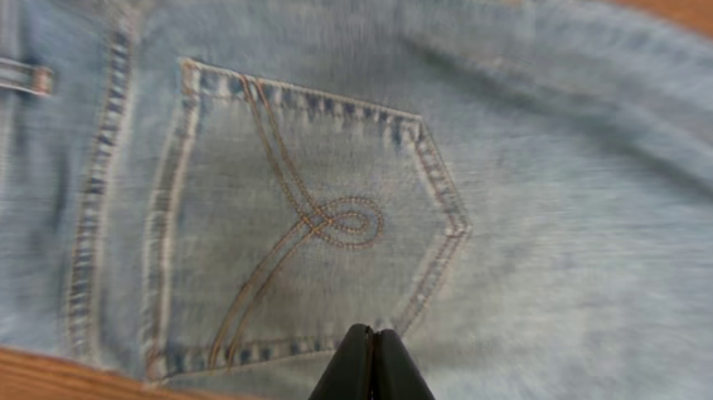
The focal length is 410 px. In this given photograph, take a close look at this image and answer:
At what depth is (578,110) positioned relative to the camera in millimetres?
210

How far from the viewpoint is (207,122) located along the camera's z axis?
19.1 centimetres

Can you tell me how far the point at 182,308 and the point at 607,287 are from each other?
0.205 meters

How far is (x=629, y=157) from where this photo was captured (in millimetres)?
206

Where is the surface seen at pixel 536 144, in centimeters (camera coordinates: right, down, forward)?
(9.2, -2.9, 20.6)

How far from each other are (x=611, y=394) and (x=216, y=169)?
218mm

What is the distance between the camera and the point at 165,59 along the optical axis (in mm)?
196

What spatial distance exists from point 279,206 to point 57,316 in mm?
104

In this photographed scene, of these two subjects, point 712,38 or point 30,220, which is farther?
point 712,38

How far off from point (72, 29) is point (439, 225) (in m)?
0.193

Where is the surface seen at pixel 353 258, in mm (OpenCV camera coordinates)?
(-1, 27, 192)

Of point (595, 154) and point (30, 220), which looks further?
point (595, 154)

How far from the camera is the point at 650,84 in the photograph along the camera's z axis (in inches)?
8.38

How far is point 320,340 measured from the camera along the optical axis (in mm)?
186

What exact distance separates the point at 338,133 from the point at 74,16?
13.2cm

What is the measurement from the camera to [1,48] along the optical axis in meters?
0.182

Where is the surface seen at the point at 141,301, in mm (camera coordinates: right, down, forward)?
(-94, 44, 183)

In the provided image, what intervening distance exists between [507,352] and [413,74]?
146 mm

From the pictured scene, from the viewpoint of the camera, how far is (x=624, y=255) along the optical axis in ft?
0.663

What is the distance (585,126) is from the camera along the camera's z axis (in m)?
0.208
